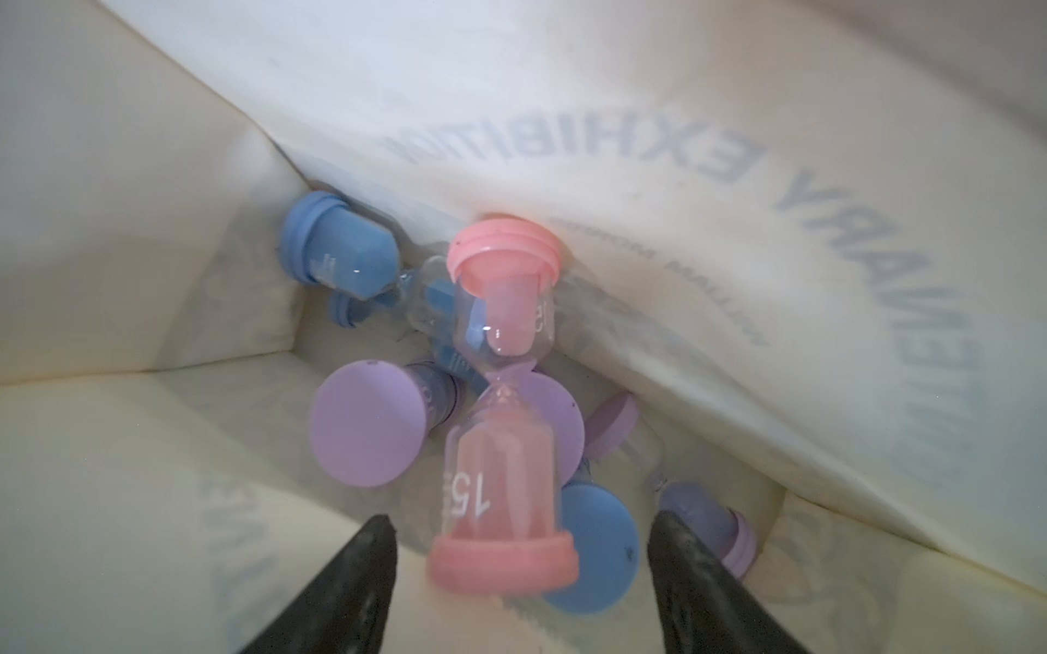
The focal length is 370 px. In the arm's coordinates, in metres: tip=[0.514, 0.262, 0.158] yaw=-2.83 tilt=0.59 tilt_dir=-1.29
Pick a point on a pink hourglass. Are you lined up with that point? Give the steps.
Pink hourglass: at (501, 430)
Where the gripper would land: (523, 534)
Offset right in the picture: about -0.006 m
Offset up in the picture: about 0.024 m
Picture right, in the arm's axes = (cos(yaw), sin(yaw)) = (cos(-2.83), sin(-2.83)) = (-0.952, -0.307)
Picture up, in the arm's axes = (-sin(yaw), cos(yaw)) = (0.307, -0.952)
Move = offset right * picture right + offset up * picture up = -0.006 * (-0.952, -0.307) + 0.024 * (0.307, -0.952) = (0.013, -0.021) m
New position = tip + move = (0.514, 0.262) + (0.013, -0.021) = (0.527, 0.241) m
Distance to move = sqrt(0.013^2 + (-0.021)^2) = 0.025 m
Lined up (within 0.02 m)? 0.025 >= 0.02, so no
